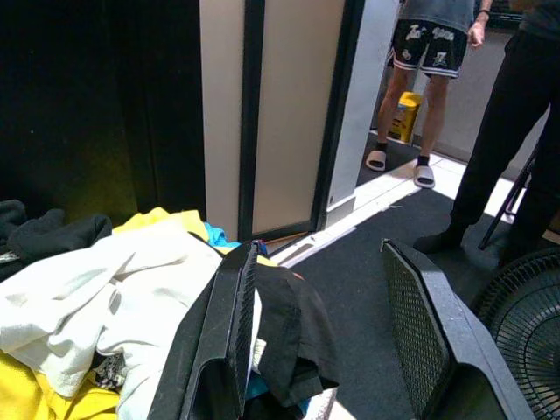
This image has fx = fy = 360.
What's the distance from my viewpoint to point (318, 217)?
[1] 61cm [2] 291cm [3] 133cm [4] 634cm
[3] 133cm
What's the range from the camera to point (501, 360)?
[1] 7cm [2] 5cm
[1] 7cm
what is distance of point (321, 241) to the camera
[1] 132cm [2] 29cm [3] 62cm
[1] 132cm
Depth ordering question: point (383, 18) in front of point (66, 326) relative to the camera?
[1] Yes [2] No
[2] No
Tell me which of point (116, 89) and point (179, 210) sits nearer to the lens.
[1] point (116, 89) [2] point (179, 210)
[1] point (116, 89)
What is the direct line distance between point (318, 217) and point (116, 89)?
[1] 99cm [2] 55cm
[1] 99cm
